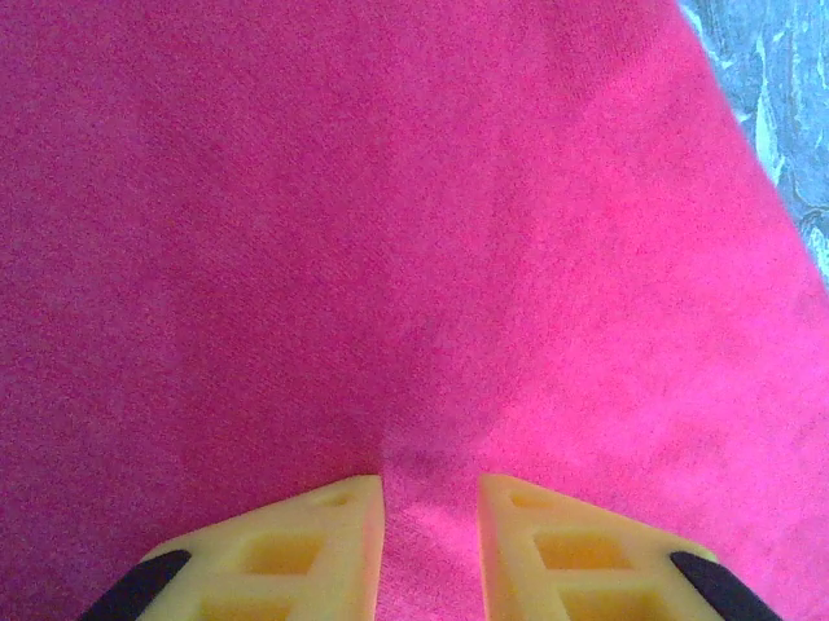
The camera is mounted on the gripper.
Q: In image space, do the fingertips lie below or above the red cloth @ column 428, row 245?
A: below
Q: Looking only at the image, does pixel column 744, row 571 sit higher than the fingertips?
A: no
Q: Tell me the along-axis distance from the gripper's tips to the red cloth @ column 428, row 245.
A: ~1.6 centimetres
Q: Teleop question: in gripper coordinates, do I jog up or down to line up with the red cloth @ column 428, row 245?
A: up
